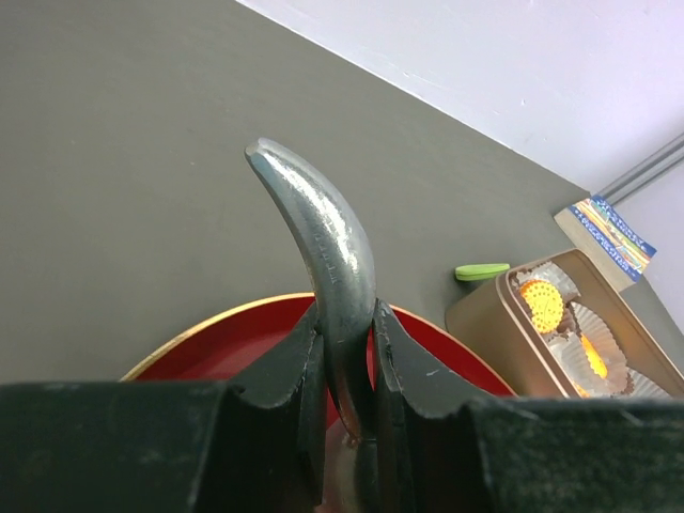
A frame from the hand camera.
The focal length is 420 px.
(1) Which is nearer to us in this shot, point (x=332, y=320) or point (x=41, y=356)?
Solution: point (x=332, y=320)
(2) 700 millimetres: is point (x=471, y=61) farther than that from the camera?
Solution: no
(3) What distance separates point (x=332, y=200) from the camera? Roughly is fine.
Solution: about 100 millimetres
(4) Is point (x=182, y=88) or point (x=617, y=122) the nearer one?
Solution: point (x=182, y=88)
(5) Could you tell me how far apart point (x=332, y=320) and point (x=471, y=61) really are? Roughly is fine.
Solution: about 526 millimetres
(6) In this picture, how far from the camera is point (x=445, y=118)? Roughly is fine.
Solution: about 575 millimetres
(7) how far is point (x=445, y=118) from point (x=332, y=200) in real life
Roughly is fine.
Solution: about 526 millimetres
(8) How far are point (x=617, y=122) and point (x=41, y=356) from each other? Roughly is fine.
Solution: about 779 millimetres
